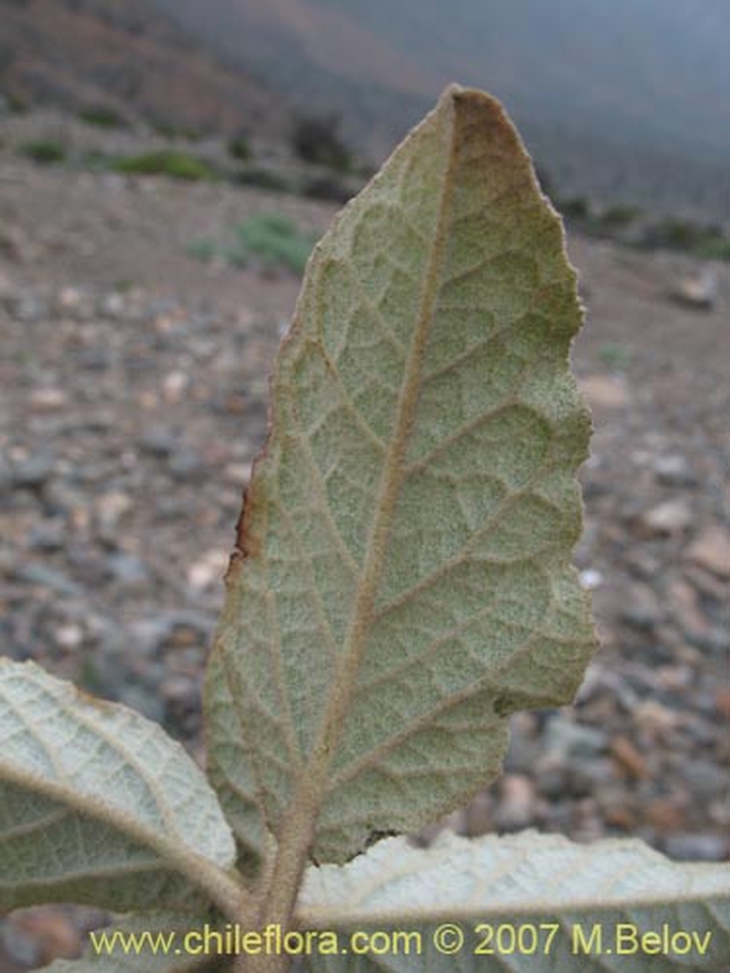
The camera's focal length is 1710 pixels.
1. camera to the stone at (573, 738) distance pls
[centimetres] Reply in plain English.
Around 125 cm.
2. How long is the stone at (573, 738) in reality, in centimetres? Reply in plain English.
Approximately 4 cm.
